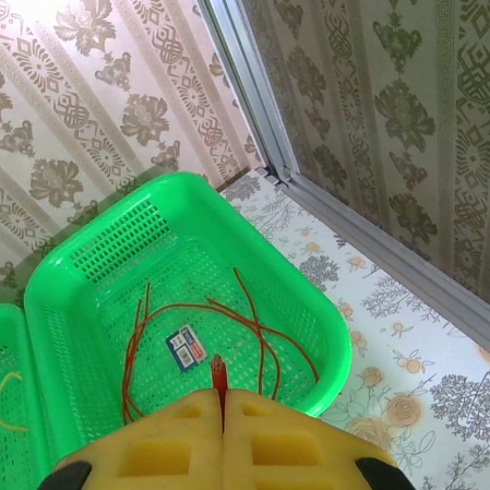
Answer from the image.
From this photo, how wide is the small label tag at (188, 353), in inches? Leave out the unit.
1.4
